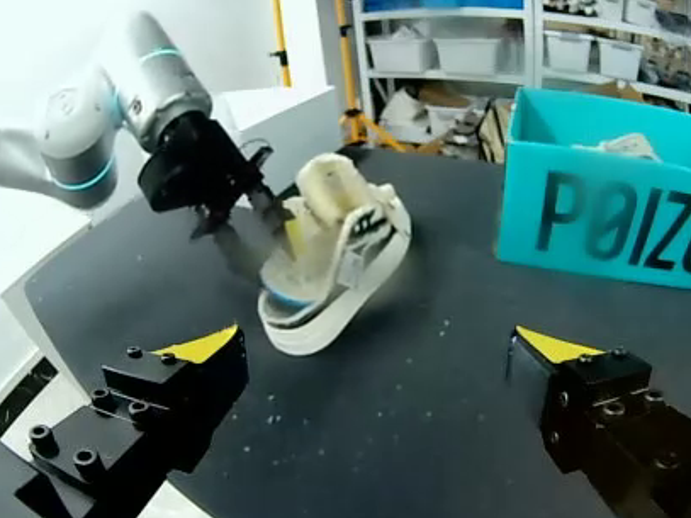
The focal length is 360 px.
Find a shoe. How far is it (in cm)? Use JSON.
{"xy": [353, 226], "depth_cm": 36.3}
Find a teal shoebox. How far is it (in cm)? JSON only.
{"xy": [629, 235], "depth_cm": 33.0}
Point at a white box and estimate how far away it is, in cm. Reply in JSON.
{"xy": [391, 53], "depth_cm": 228.2}
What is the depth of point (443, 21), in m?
2.123
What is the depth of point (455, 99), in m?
2.435
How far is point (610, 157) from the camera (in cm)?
30.3
